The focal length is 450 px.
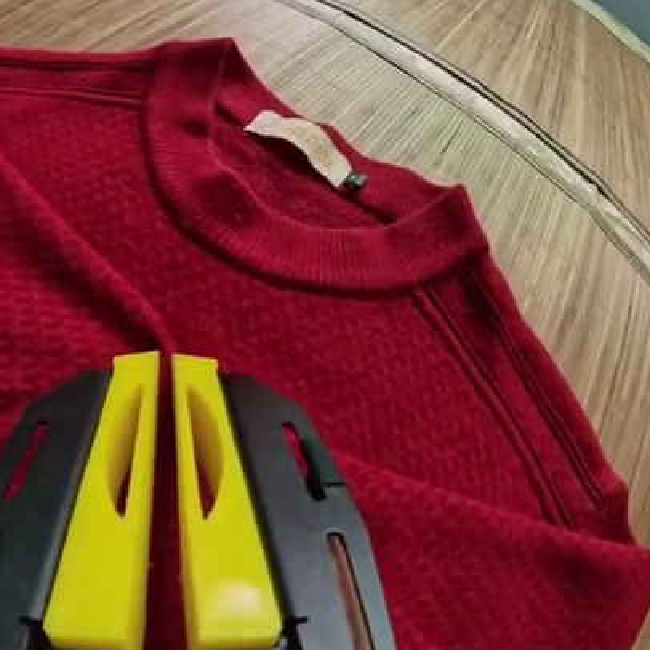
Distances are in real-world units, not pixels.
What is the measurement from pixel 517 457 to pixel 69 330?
0.237 m

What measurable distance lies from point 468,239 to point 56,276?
22.4 cm

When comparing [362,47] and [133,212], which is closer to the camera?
[133,212]

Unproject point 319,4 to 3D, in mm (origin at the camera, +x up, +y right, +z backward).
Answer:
(307, 17, -389)

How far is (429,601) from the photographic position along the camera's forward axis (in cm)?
18.8

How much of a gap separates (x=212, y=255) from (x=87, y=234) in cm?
6.5

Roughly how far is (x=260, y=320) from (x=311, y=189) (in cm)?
9.3

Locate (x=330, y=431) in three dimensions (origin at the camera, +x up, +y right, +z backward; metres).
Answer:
(-0.049, 0.004, -0.210)

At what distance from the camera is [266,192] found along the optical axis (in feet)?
0.832

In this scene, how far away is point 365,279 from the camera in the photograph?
0.248 m

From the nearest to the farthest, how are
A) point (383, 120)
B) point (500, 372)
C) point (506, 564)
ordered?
1. point (506, 564)
2. point (500, 372)
3. point (383, 120)

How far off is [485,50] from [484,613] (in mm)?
508

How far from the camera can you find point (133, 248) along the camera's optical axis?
211 millimetres

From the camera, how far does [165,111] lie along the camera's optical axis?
247mm

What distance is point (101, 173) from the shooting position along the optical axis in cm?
22.0

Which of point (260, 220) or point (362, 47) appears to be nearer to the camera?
point (260, 220)

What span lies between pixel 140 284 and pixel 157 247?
0.075 feet

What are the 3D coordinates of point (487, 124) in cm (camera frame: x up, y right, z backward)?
(17.0, 14.8, -37.4)

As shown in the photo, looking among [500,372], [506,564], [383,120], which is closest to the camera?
[506,564]

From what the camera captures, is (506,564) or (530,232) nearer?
(506,564)

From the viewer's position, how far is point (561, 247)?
337 mm

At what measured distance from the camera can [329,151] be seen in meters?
0.278

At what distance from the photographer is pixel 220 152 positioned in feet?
0.831
